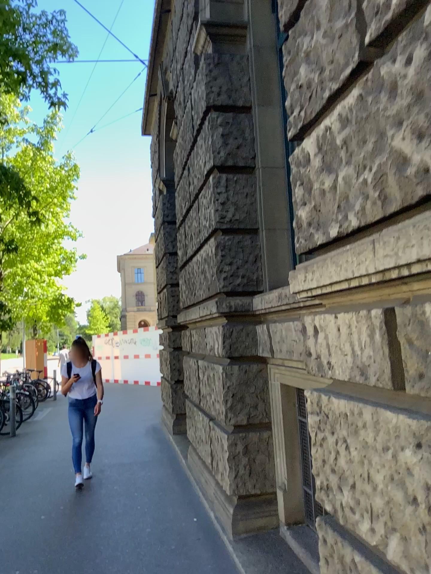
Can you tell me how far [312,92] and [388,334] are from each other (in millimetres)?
1012

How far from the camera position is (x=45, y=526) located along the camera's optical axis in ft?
13.3

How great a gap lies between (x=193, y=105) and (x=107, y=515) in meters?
3.81

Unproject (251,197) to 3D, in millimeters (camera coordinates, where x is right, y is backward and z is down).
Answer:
(284, -3855, -715)

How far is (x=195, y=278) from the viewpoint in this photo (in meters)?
4.72

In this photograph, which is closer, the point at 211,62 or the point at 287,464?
the point at 287,464

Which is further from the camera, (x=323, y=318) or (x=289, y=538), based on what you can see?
(x=289, y=538)

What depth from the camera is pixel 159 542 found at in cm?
360

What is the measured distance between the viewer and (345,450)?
166 centimetres

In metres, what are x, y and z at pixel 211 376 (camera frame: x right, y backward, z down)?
(-0.04, -3.91, 0.75)

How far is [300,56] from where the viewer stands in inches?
77.2

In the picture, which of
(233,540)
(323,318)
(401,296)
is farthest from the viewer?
(233,540)

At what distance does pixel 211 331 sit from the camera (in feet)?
13.0

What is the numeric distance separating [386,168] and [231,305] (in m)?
2.48

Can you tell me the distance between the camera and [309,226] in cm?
190

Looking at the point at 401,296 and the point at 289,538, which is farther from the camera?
the point at 289,538

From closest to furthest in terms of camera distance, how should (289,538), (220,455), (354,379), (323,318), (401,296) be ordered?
(401,296) < (354,379) < (323,318) < (289,538) < (220,455)

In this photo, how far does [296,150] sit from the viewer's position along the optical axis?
6.66 ft

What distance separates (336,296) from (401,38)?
34.4 inches

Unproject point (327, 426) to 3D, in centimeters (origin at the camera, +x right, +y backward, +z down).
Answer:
(42, -178, 53)

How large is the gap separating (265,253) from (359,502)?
94.9 inches

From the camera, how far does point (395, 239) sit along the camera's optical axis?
50.4 inches

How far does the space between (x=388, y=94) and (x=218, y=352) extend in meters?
2.72
